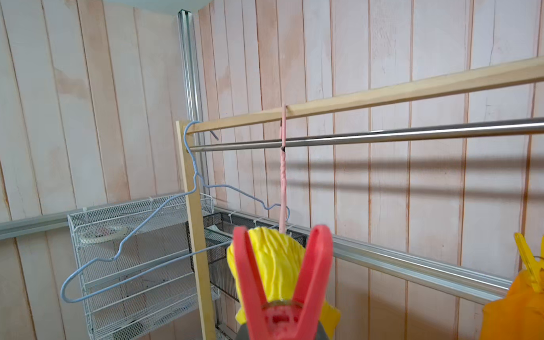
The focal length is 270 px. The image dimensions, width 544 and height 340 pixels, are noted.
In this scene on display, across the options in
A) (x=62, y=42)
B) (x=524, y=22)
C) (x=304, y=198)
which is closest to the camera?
(x=524, y=22)

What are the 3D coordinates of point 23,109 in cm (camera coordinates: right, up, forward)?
(-55.6, 12.4, 62.7)

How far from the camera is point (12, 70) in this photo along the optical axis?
61.7 cm

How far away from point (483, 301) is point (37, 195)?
0.882 m

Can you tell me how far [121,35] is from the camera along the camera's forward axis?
2.468ft

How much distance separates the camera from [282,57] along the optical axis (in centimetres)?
60.2

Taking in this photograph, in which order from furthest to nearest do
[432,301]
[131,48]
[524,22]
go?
[131,48]
[432,301]
[524,22]

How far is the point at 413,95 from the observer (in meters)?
0.199

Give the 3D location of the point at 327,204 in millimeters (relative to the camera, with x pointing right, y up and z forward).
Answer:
(116, -69, 552)

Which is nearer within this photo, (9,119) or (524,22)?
(524,22)

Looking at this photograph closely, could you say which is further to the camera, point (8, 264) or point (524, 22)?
point (8, 264)

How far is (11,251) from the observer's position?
606mm

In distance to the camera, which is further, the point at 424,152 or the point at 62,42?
the point at 62,42

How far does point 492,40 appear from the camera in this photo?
1.090 feet

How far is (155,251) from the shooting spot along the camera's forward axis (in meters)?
0.707

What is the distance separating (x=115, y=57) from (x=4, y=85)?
0.237 meters

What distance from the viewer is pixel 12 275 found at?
60.7 centimetres

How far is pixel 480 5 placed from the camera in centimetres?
34.0

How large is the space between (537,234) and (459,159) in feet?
0.399

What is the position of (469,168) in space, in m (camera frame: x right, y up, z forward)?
(0.277, 0.001, 0.360)

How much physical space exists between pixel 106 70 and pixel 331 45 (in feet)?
1.930

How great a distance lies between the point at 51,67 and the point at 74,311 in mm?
561

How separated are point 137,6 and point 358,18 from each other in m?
0.634
